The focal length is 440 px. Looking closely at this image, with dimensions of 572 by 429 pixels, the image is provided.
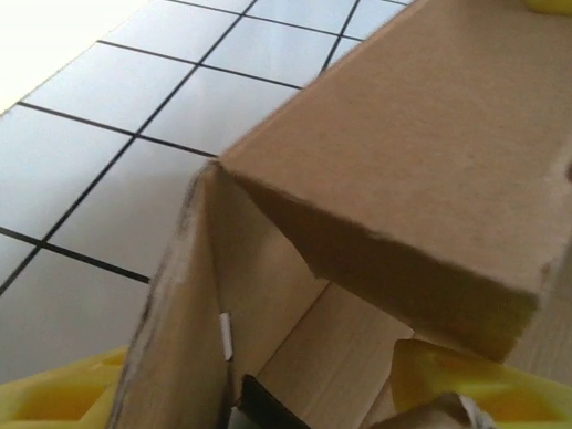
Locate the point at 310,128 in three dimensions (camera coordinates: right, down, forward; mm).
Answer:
(4, -14, 72)

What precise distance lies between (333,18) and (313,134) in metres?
0.410

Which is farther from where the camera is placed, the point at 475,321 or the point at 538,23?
the point at 538,23

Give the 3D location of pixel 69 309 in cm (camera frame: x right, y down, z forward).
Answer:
(-10.7, 4.7, 21.4)

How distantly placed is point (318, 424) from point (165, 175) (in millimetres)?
172

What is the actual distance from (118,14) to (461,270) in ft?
1.412

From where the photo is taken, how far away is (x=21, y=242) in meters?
0.237

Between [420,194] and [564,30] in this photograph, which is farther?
[564,30]

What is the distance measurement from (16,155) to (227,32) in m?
0.216

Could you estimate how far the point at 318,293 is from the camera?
21.7 centimetres

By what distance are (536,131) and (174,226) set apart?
21.2 centimetres

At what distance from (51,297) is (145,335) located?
188mm

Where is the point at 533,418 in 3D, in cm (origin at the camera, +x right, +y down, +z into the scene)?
(4.0, 3.3, 7.1)

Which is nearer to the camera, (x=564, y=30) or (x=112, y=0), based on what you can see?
(x=564, y=30)

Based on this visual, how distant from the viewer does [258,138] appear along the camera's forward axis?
0.072m

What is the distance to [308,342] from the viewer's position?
0.666 feet

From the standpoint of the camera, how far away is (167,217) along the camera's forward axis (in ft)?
0.838

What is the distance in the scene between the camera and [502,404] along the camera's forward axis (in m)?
0.073

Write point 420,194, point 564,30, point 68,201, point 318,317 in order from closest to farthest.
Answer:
point 420,194
point 564,30
point 318,317
point 68,201

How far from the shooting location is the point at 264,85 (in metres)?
0.350

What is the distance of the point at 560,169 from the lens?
6.1 centimetres

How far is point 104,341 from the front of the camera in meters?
0.205

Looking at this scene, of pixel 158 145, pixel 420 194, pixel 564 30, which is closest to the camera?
pixel 420 194
